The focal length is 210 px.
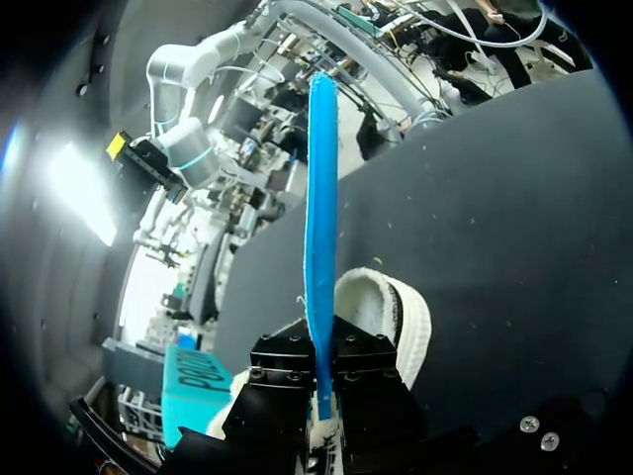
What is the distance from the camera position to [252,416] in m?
0.047

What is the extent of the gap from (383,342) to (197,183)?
50.3 cm

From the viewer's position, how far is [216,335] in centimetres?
56.3

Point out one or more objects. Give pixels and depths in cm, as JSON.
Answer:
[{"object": "blue-edged insole", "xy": [318, 219], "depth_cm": 7.7}]

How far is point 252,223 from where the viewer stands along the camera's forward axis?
9.852 ft

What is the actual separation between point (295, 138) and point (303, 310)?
2.051m

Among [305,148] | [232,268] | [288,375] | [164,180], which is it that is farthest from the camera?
[305,148]

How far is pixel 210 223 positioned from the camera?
13.468 ft

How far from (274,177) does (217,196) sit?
1.961 m

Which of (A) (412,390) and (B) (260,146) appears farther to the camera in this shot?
(B) (260,146)

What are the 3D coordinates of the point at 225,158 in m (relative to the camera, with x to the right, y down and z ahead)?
(-0.983, -0.853, 1.825)

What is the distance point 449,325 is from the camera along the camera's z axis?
12.0cm

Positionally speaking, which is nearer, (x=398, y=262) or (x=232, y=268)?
(x=398, y=262)

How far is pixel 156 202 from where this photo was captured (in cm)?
107.0

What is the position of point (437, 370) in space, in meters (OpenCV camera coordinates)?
(0.081, 0.090, 0.111)

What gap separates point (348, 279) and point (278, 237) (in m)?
0.297

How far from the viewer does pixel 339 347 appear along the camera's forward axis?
7.6 cm

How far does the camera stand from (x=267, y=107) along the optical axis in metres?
3.924
